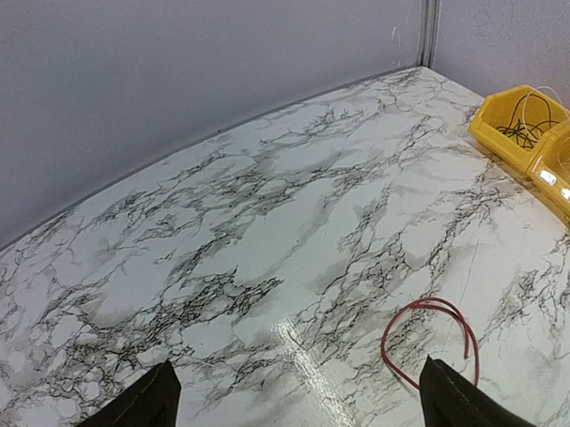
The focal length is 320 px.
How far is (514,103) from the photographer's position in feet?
1.399

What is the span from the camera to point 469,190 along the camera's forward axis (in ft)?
1.270

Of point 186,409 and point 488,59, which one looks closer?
point 186,409

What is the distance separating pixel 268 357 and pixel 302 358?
34 millimetres

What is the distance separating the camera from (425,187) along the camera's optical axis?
0.402m

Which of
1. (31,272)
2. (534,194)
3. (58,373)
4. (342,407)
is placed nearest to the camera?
(342,407)

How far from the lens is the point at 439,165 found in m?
0.427

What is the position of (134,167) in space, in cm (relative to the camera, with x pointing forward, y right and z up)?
(52.7, -27.2, 8.3)

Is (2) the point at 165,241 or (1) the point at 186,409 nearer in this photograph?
(1) the point at 186,409

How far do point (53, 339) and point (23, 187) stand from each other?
0.957ft

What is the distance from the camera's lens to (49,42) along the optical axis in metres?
0.330

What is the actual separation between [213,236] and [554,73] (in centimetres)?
67.3

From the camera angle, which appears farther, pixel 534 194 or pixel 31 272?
pixel 31 272

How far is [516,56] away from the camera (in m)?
0.475

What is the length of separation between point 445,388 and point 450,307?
25.5cm

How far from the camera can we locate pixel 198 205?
1.433 ft

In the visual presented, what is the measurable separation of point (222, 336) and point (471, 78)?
738 millimetres

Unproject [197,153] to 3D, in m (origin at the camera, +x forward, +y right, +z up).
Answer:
(0.521, -0.149, 0.102)

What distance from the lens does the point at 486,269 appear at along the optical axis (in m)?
0.307

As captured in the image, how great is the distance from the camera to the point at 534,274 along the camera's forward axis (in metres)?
0.289

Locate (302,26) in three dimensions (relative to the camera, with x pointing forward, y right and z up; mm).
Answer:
(517, 30, 345)

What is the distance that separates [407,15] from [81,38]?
0.657m

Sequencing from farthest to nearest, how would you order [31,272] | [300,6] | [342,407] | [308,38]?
[308,38] → [300,6] → [31,272] → [342,407]
